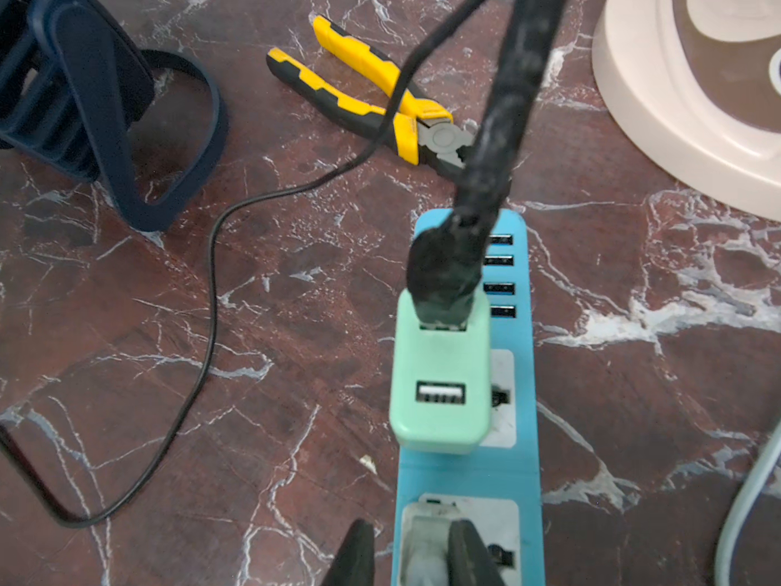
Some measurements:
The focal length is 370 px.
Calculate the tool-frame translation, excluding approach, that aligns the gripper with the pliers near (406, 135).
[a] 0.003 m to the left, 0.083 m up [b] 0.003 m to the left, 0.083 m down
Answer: [a] 0.003 m to the left, 0.083 m up
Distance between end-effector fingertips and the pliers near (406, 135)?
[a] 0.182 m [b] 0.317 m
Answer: [a] 0.182 m
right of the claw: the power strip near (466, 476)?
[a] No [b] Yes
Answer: [b] Yes
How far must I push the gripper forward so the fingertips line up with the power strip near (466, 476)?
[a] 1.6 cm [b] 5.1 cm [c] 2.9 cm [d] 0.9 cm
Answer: [c] 2.9 cm
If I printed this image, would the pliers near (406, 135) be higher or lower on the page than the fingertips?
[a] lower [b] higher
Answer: [b] higher
